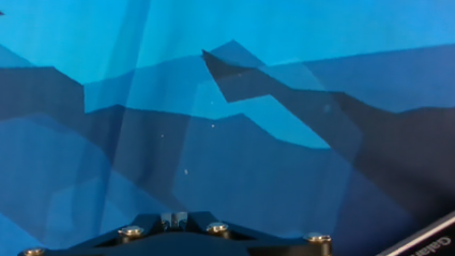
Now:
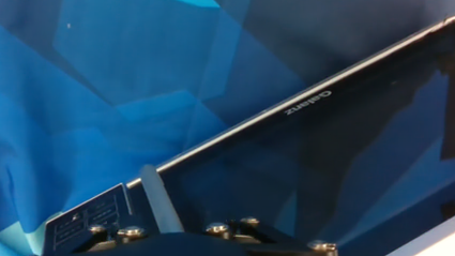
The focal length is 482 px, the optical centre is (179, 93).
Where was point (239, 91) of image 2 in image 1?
[349, 230]
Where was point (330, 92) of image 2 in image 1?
[449, 239]
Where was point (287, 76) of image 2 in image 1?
[396, 213]
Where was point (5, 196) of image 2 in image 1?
out of view
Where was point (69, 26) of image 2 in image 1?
[187, 172]
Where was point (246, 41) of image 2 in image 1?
[356, 180]
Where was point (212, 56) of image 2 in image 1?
[323, 196]
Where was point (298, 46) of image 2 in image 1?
[407, 183]
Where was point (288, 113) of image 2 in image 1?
out of view
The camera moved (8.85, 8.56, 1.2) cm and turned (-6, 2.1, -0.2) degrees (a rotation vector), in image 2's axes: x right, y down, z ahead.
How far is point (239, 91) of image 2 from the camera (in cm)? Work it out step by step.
Same point in image 1: (349, 230)
Lens distortion: small
With the camera's turn undone = (349, 230) rotated by (6, -2.1, 0.2) degrees = (325, 176)
Shift in x = 325 - 239 = 86 px
Pixels from centre = 325 - 179 = 146 px
Depth = (focal length × move right - pixels from centre × move ahead) / shift = (482 × 8.85 - 146 × 1.2) / 86 = (4265.7 - 175.2) / 86 = 4090.5 / 86 = 47.6 cm
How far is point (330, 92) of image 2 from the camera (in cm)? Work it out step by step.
Same point in image 1: (449, 239)
Lens distortion: small
With the camera's turn undone = (449, 239) rotated by (6, -2.1, 0.2) degrees = (419, 184)
Shift in y = 184 - 92 = 92 px
Pixels from centre = 184 - 93 = 91 px
Depth = (focal length × move down - pixels from centre × move ahead) / shift = (482 × 8.56 - 91 × 1.2) / 92 = (4125.92 - 109.2) / 92 = 4016.72 / 92 = 43.7 cm
